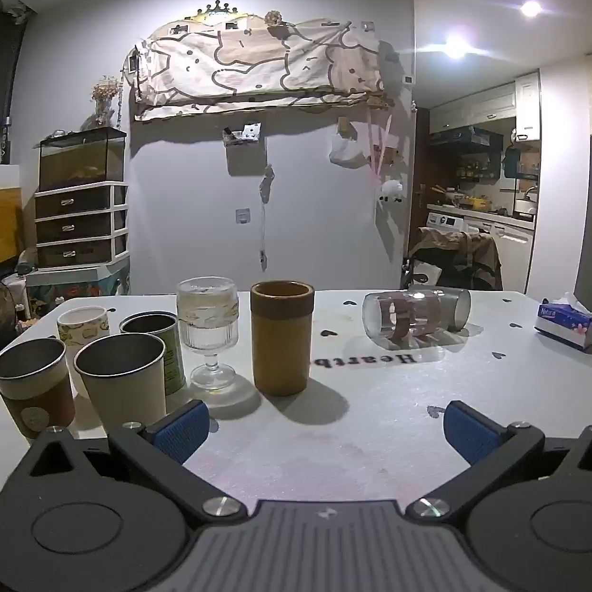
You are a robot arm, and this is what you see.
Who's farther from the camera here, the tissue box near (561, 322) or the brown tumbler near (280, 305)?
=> the tissue box
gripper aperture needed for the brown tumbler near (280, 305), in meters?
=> roughly 0.066 m
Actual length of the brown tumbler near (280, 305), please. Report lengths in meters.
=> roughly 0.134 m
